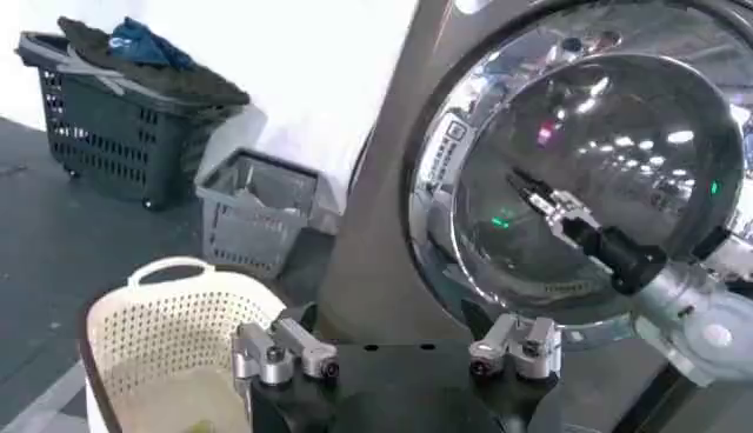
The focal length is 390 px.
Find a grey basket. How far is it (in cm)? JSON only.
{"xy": [257, 191], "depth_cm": 128.3}
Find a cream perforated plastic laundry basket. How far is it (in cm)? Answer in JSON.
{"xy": [160, 325], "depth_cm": 62.6}
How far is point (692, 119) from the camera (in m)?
0.559
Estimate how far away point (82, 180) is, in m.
1.155
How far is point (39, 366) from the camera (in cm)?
61.9
